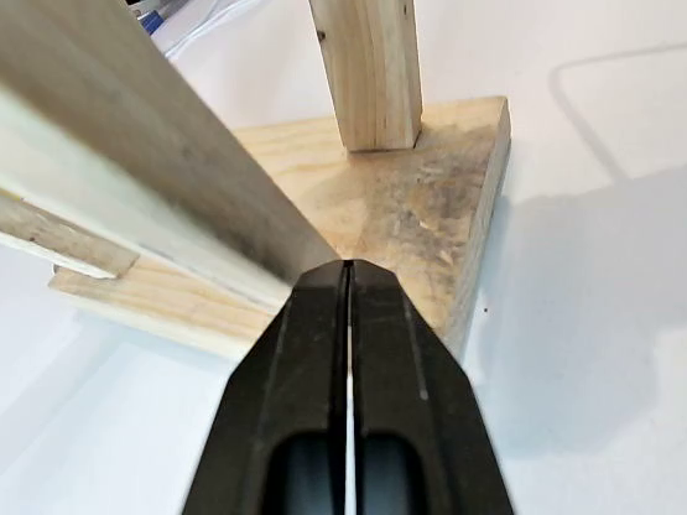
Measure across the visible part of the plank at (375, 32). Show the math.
True size ≈ 3.6 cm
Edges: (318, 37), (414, 29)
Apparent size = √((414 - 318)² + (37 - 29)²) = 96 px
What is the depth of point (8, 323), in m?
0.262
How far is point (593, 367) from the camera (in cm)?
10.7
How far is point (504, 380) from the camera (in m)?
0.114
